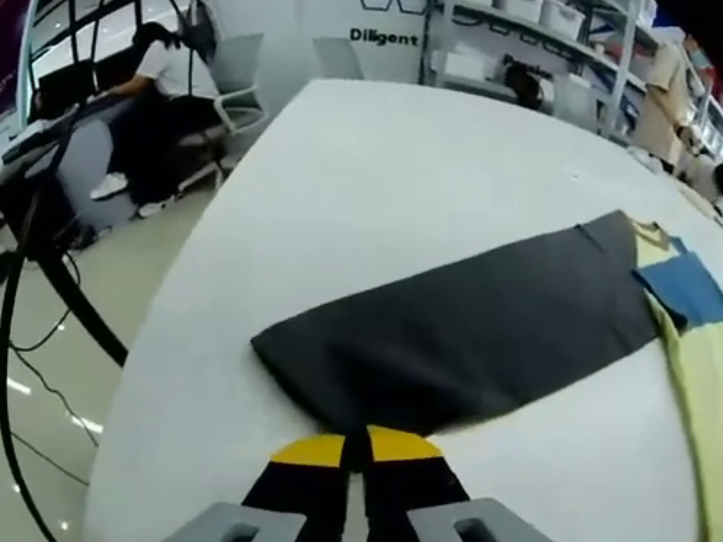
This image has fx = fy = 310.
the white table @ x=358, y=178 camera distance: 322 mm
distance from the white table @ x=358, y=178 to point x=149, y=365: 266 mm
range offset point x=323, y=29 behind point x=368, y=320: 1616 mm
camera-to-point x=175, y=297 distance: 190 mm
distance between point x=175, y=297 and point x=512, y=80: 2400 mm
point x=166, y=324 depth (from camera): 172 mm
